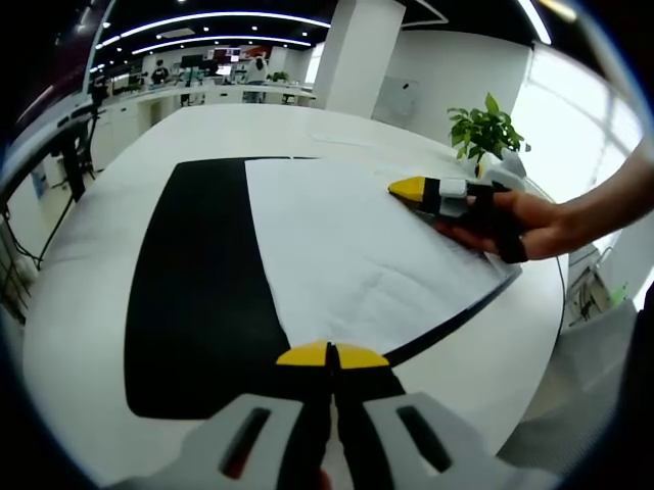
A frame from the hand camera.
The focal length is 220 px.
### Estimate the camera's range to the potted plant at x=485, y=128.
Roughly 61.0 centimeters.

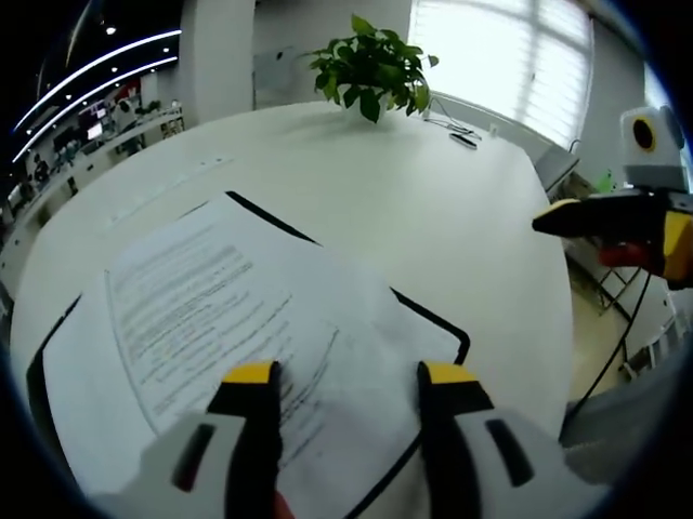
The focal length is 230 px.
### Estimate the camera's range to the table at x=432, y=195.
Roughly 30.5 centimeters.

